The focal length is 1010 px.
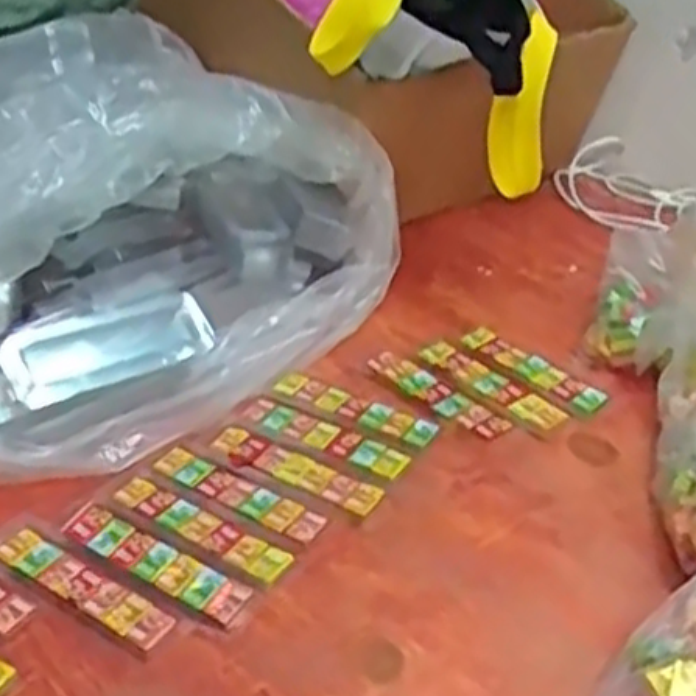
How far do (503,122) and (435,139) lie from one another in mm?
149

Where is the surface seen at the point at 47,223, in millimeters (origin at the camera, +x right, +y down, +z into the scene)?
(-201, -83, 666)

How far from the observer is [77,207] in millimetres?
685

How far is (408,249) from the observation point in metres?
0.863

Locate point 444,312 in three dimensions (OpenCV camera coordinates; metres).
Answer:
(0.077, -0.029, 0.825)

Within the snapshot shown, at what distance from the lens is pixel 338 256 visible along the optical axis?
80.1cm

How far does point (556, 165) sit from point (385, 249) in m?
0.248

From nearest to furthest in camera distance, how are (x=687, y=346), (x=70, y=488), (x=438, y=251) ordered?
(x=70, y=488) < (x=687, y=346) < (x=438, y=251)

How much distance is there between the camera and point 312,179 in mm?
801

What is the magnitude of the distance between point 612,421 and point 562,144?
358 millimetres

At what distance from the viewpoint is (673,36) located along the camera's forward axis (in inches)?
37.20

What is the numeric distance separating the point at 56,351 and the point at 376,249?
0.931 feet

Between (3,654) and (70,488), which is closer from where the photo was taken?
(3,654)

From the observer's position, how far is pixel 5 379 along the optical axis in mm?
636

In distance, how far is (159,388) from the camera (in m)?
0.671

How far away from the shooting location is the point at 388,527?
60.7 cm

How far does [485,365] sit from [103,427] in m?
0.279

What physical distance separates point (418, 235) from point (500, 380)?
21.4 centimetres

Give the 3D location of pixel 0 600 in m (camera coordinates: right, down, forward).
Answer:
(-0.189, 0.137, 0.536)

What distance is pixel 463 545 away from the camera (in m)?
0.599

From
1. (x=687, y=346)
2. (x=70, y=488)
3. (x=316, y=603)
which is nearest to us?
(x=316, y=603)

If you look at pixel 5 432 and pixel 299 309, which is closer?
pixel 5 432

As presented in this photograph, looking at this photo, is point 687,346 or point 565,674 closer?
point 565,674
